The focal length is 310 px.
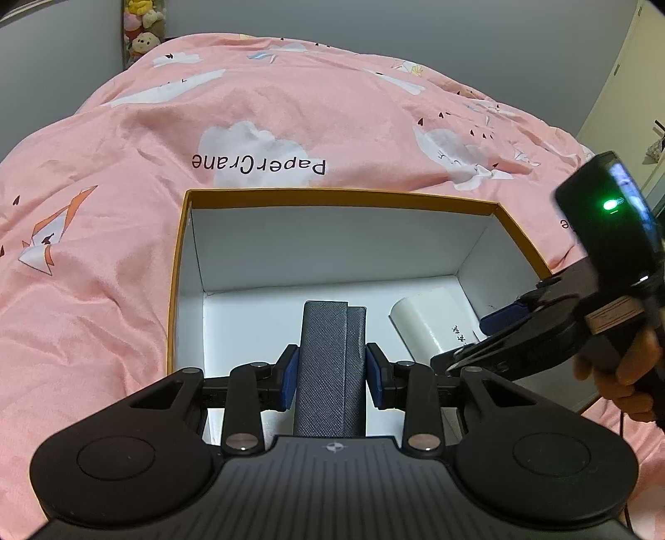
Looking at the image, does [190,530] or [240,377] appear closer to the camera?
[190,530]

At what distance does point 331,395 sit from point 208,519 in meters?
0.085

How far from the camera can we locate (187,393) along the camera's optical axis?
0.246ft

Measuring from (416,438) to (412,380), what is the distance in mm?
30

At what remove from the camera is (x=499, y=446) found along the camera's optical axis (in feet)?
0.162

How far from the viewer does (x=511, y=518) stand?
34 mm

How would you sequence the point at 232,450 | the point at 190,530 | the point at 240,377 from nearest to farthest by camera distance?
the point at 190,530, the point at 232,450, the point at 240,377

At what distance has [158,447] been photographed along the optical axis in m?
0.048

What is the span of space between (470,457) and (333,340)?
0.288 feet

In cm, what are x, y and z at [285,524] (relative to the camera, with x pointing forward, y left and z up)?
(3.7, 0.8, -3.8)

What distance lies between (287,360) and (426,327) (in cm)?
13.6

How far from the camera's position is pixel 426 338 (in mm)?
220

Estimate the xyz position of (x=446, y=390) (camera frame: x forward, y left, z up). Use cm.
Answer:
(8.8, -3.4, -3.3)

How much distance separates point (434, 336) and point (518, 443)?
0.174 meters

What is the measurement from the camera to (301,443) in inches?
2.37

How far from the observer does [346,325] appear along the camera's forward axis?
136 mm

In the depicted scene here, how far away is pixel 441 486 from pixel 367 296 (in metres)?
0.212

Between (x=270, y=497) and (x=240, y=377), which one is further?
(x=240, y=377)

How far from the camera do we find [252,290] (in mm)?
233

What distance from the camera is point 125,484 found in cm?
3.8

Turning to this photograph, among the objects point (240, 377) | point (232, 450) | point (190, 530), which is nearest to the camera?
point (190, 530)

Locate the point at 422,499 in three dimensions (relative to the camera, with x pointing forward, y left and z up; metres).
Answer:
(0.042, -0.015, -0.036)

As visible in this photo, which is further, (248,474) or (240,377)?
(240,377)
